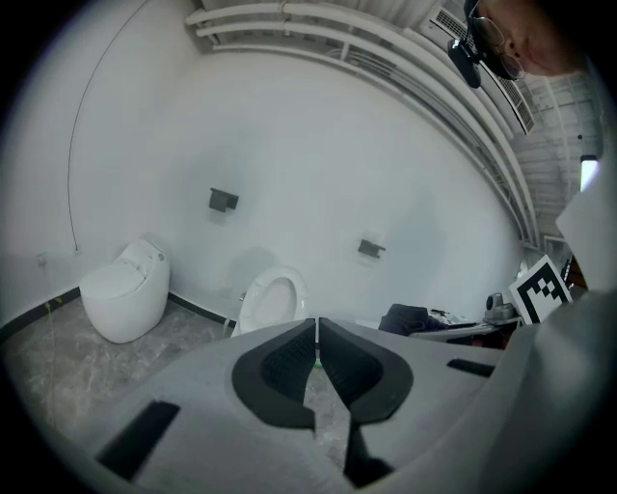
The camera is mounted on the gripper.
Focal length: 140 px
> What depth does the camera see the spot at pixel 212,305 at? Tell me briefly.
The spot at pixel 212,305 sits 1062 mm from the camera.
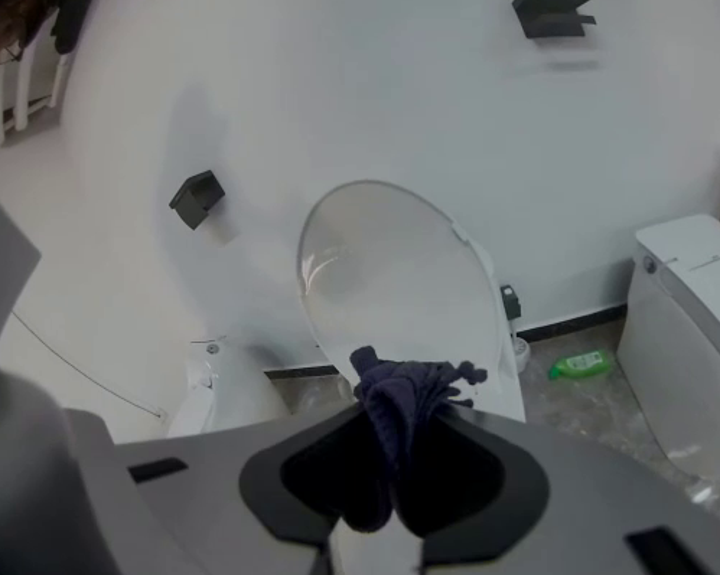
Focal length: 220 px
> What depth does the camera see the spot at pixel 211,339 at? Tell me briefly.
The spot at pixel 211,339 sits 890 mm from the camera.
